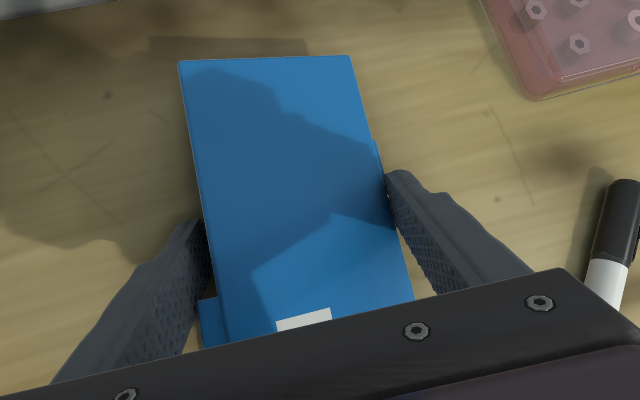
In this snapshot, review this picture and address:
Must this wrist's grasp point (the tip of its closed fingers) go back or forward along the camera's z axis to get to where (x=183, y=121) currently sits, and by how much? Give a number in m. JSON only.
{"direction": "forward", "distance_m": 0.026}

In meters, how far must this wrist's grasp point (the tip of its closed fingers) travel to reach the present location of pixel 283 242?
0.027

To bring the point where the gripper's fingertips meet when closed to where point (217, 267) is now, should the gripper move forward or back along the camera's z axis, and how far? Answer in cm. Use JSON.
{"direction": "back", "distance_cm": 3.5}

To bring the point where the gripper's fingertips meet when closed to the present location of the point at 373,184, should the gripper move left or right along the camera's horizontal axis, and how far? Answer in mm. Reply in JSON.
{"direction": "right", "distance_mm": 34}

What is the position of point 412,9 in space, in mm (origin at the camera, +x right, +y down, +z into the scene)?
(57, -117, 245)

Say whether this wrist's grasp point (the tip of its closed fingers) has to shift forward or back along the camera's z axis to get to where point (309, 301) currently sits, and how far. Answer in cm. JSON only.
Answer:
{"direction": "back", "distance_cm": 2.8}

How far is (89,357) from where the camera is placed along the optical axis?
0.324ft

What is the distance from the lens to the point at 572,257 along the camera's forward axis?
22.3 centimetres

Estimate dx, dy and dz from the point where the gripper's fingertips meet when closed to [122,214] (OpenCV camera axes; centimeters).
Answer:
(-8.7, -0.2, 1.2)

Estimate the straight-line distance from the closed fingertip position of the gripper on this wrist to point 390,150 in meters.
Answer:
0.072

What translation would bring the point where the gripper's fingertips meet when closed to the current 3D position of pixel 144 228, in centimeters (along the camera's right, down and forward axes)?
(-7.6, 0.5, 1.2)

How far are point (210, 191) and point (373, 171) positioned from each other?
0.072 m

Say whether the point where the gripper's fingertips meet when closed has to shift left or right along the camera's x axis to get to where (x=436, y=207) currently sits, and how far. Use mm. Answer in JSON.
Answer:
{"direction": "right", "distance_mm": 49}

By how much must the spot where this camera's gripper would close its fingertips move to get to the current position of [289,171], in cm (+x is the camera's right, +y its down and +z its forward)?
(-0.3, -2.1, -1.7)

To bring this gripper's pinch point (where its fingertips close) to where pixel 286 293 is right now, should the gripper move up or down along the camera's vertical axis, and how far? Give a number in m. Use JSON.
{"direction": "down", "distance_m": 0.028}

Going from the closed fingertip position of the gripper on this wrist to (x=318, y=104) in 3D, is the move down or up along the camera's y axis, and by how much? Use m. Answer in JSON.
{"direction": "up", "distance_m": 0.052}

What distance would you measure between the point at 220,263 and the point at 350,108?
0.091 m

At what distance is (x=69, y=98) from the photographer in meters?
0.206

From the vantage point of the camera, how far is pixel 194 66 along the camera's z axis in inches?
6.60

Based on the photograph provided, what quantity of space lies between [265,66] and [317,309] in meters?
0.107
